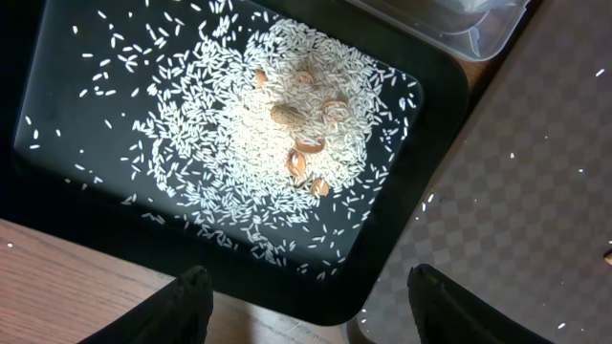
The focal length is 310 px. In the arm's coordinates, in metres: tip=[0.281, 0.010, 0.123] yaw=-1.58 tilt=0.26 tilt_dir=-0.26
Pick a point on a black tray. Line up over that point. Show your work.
Black tray: at (41, 206)
Going straight down, the gripper lands at: (295, 184)
Gap right in the picture ≈ -0.161 m
Gap up in the picture ≈ -0.010 m
Picture right, in the arm's axes = (cos(yaw), sin(yaw)) = (cos(-1.58), sin(-1.58)) = (-0.009, -1.000)
Picture up, in the arm's axes = (-sin(yaw), cos(yaw)) = (1.000, -0.009)
Move = gap right * picture right + gap up * picture up = -0.161 * (-0.009, -1.000) + (-0.010) * (1.000, -0.009) = (-0.009, 0.161) m
New position = tip + move = (0.281, 0.010) + (-0.009, 0.161) = (0.272, 0.171) m
Distance to move = sqrt((-0.009)^2 + 0.161^2) = 0.161 m
Already lined up (within 0.02 m)? 0.161 >= 0.02, so no
